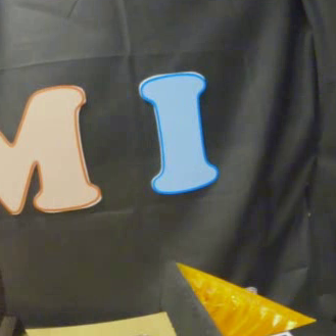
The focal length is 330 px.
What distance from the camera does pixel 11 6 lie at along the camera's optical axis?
2.175ft

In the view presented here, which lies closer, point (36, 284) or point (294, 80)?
point (36, 284)

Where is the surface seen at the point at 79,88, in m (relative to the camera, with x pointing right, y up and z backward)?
(-0.194, 0.203, -0.705)

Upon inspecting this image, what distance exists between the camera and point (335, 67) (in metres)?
0.792

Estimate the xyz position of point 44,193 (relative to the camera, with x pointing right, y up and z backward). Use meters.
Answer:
(-0.264, -0.067, -0.689)

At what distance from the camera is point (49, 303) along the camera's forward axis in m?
0.705

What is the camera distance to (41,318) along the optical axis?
70.1cm

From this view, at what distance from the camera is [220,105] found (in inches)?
31.53

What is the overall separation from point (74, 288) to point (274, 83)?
0.754 metres

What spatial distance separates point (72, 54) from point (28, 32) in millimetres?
129

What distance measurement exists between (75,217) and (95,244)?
0.276ft

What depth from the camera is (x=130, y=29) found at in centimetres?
73.8

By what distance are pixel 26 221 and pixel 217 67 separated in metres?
0.619

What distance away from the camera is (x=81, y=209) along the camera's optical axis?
717mm

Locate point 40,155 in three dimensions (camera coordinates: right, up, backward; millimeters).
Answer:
(-273, 28, -683)

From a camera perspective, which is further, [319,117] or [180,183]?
[319,117]

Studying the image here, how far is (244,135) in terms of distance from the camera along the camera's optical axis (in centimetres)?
81.0

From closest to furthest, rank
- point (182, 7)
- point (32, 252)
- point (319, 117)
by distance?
point (32, 252)
point (182, 7)
point (319, 117)

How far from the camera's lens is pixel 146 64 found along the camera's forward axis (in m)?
0.749

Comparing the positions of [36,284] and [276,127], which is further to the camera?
[276,127]

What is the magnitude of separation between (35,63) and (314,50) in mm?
763

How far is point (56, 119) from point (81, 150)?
94mm

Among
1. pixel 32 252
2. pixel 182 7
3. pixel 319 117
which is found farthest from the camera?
pixel 319 117
